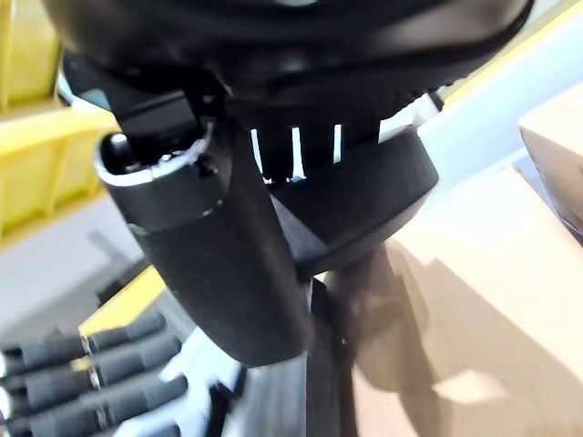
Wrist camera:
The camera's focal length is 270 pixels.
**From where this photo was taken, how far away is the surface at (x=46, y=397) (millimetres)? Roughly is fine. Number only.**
150

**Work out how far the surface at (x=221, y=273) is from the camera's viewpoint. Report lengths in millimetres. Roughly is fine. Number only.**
68

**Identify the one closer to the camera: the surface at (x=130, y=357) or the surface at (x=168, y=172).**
surface at (x=168, y=172)

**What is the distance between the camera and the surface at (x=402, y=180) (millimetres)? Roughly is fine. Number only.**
88

